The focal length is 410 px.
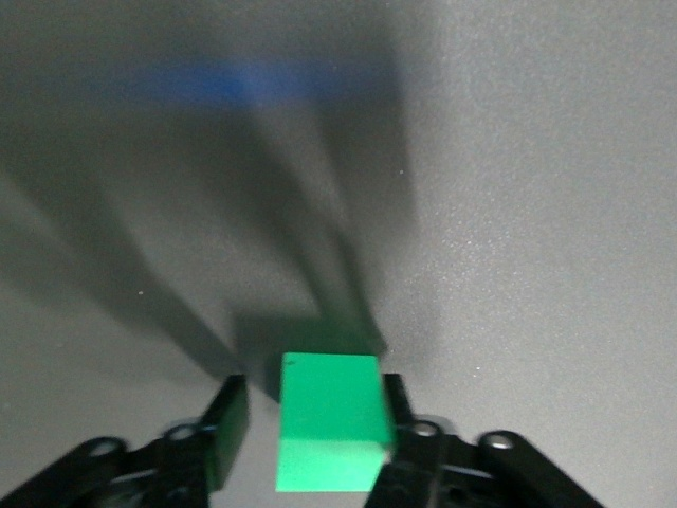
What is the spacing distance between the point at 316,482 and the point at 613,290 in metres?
0.12

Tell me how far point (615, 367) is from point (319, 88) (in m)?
0.17

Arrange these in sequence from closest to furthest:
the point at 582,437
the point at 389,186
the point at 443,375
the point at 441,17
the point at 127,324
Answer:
the point at 441,17 < the point at 389,186 < the point at 127,324 < the point at 443,375 < the point at 582,437

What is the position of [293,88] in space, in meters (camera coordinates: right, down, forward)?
(-0.011, -0.040, 0.097)

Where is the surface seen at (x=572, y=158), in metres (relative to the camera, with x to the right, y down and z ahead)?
(0.064, -0.028, 0.113)

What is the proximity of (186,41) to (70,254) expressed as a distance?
72 mm

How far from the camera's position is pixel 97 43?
8.9 centimetres

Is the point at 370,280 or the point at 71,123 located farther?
the point at 370,280

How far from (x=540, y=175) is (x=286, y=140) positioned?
7.1 centimetres

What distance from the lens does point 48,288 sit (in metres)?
0.13

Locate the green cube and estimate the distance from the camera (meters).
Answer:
(330, 423), 0.132 meters

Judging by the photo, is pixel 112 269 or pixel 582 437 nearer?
pixel 112 269

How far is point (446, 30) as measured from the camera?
0.301 feet

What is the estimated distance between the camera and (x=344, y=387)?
14.2 centimetres

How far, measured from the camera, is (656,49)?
0.10m

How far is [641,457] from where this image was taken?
220 millimetres

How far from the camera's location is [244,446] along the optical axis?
0.19m

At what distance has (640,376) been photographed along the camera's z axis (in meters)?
0.17
